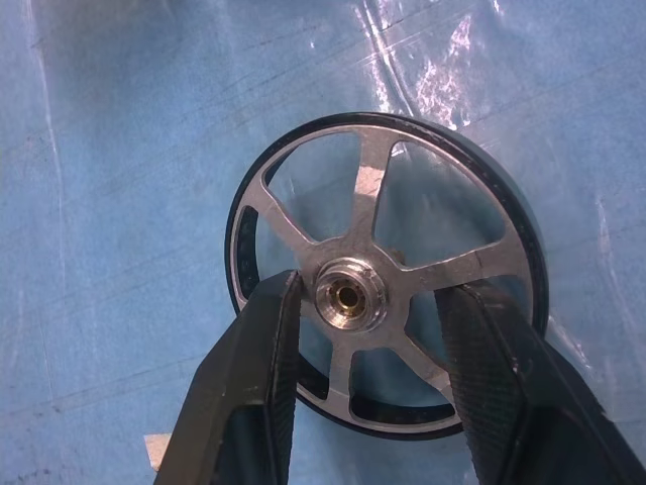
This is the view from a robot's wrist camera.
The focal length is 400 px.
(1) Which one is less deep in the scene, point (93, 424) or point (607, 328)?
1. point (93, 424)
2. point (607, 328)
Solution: 2. point (607, 328)
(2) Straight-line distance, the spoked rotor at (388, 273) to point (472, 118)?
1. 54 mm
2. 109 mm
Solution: 1. 54 mm
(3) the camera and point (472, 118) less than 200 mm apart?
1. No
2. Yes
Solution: 2. Yes
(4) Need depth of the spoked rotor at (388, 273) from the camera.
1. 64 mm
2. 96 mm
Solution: 2. 96 mm
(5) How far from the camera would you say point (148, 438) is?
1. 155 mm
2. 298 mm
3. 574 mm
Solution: 1. 155 mm
